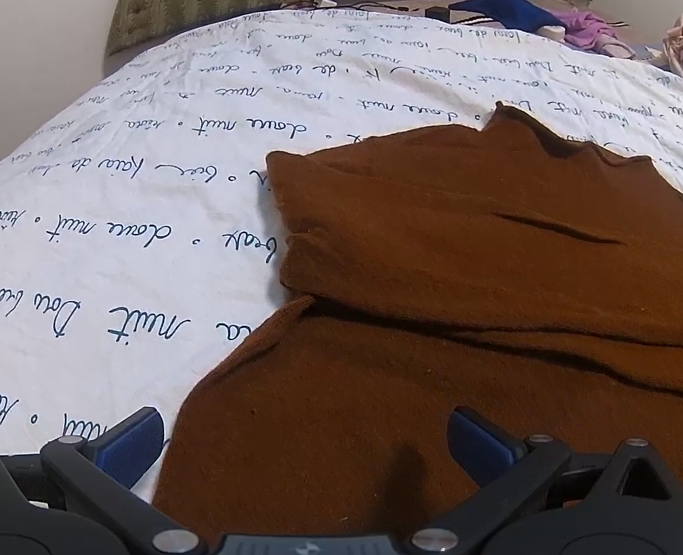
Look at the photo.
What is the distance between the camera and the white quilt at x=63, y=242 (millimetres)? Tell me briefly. Roughly 255 mm from the viewpoint.
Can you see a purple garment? yes
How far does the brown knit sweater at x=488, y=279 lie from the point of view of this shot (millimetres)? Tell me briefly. It's 230 mm away.
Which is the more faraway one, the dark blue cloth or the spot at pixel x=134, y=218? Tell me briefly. That's the dark blue cloth.
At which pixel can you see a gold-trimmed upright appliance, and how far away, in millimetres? I can't tell, because I don't see any gold-trimmed upright appliance.
